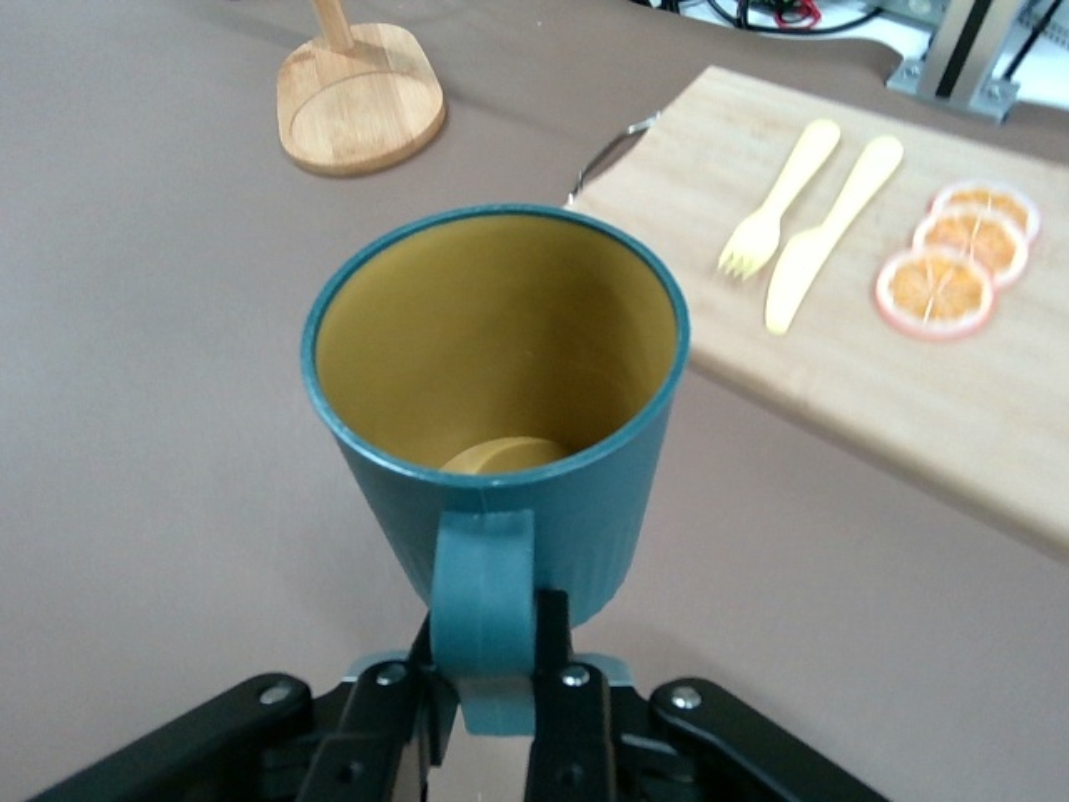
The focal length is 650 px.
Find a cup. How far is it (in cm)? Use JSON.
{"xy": [495, 351], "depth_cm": 19.6}
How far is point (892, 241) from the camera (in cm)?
37.5
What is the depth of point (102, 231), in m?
0.50
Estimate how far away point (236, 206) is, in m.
0.50
